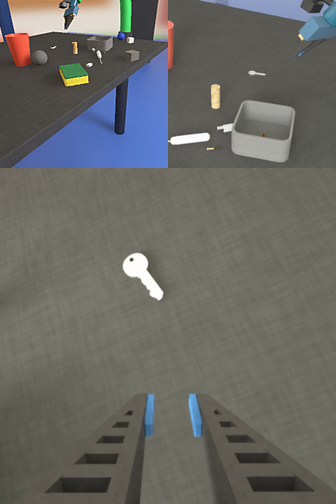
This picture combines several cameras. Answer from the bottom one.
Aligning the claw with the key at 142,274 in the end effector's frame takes 20 millimeters to the left and 42 millimeters up.
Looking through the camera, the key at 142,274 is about 208 millimeters away.
